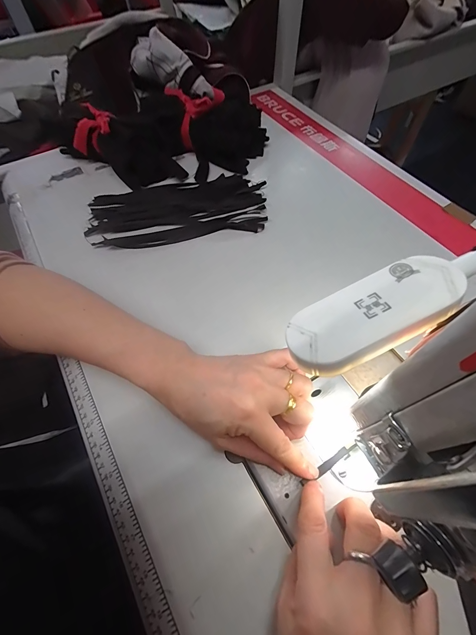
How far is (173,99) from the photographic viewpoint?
0.432 metres

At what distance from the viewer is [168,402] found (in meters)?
0.233

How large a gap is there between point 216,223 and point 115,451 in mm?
282

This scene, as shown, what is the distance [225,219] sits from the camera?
391mm

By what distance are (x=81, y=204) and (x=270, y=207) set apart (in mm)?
257

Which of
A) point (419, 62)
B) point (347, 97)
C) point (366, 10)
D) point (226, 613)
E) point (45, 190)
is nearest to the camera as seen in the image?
point (226, 613)

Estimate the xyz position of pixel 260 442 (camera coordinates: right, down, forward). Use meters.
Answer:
(0.016, 0.092, 0.217)

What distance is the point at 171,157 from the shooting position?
46.2cm

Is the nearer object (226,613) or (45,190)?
(226,613)

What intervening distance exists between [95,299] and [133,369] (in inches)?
3.02

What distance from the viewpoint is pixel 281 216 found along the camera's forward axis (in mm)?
396

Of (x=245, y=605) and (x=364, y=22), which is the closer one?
(x=245, y=605)

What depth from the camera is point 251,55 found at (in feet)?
1.871

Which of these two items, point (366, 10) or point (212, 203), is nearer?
point (212, 203)

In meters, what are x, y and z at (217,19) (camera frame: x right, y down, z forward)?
(-0.053, -0.786, 0.773)

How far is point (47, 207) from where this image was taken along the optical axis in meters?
0.412

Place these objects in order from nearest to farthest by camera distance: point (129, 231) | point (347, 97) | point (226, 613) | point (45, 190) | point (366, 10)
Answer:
point (226, 613) < point (129, 231) < point (45, 190) < point (366, 10) < point (347, 97)

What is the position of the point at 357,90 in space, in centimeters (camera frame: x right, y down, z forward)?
(25.5, -48.3, 62.4)

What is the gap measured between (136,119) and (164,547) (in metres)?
0.483

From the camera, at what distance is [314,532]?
0.185m

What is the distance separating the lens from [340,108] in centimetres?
64.6

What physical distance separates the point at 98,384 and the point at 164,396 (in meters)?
0.092

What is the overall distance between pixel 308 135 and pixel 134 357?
474mm
